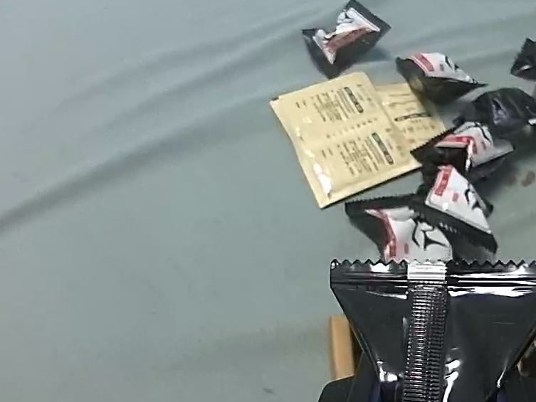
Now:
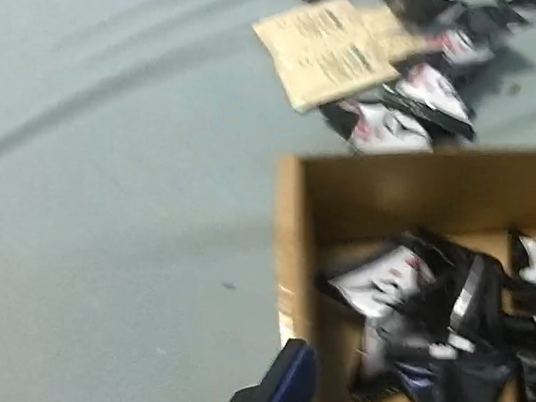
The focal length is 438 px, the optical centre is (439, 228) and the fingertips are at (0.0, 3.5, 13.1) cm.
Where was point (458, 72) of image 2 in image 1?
[479, 172]
